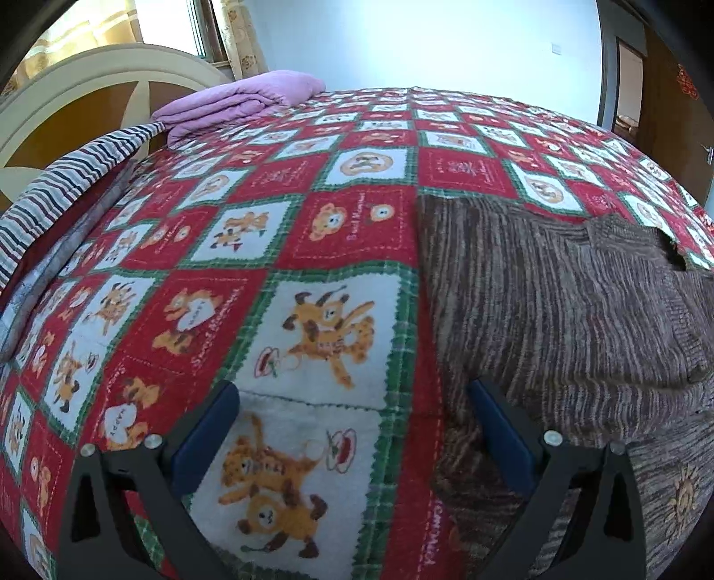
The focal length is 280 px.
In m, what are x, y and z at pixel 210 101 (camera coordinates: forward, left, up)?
(0.573, 0.414, 0.609)

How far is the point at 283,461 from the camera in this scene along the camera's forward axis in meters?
0.092

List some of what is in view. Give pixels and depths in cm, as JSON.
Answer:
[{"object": "brown sweater", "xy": [557, 312], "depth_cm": 11.1}]

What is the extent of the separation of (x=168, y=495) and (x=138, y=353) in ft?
0.437

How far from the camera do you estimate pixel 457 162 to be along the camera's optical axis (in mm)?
237

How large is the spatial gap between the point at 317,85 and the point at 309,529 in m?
1.198

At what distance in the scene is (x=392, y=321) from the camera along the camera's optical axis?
5.07 inches

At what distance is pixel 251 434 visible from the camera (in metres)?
0.099

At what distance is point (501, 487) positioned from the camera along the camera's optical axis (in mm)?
72

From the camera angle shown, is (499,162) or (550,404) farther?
(499,162)

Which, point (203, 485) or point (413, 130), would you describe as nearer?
point (203, 485)

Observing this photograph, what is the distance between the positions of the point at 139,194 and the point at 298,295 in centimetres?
45.3

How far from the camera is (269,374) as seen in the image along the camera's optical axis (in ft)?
0.391

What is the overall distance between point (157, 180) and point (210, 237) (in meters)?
0.347

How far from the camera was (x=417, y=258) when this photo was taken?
6.10 inches

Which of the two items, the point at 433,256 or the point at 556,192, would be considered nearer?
the point at 433,256

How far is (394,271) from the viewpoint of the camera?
0.494ft

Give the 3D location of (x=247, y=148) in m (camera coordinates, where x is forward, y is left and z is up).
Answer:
(0.367, 0.162, 0.250)
